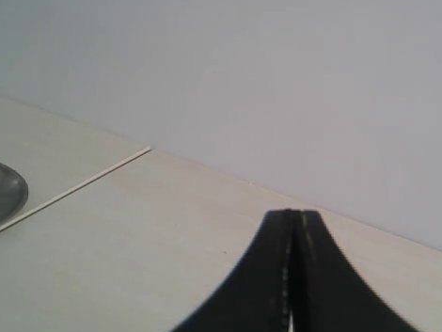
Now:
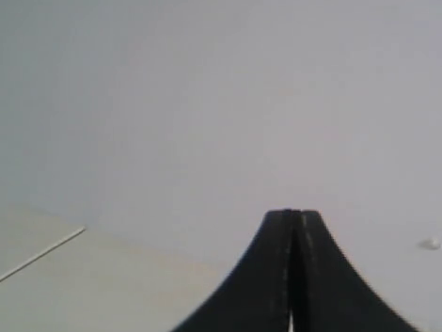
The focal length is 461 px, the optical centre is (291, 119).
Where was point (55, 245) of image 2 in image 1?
[123, 163]
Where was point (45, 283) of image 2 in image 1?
[115, 195]
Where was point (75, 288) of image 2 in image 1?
[142, 202]
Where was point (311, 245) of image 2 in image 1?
on the gripper
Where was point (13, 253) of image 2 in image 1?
[85, 167]
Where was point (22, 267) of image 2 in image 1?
[93, 180]
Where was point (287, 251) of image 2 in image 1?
on the gripper
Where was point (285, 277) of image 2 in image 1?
on the gripper
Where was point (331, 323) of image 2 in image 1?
on the gripper
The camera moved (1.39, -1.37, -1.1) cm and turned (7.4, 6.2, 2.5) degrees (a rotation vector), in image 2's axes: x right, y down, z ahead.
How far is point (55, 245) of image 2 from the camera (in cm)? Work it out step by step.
In image 1: (123, 163)
Lens distortion: small
Without the rotation = (123, 163) rotated by (-7.4, -6.2, -2.5) degrees = (63, 237)
Disparity in x = 63 − 55 = 8 px, too small to triangulate
Depth by eye ≈ 64.2 cm
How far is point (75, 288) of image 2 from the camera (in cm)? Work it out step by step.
In image 1: (142, 202)
Lens distortion: small
Without the rotation = (142, 202) rotated by (-7.4, -6.2, -2.5) degrees = (84, 279)
Disparity in x = 84 − 75 = 9 px, too small to triangulate
Depth by eye ≈ 56.4 cm
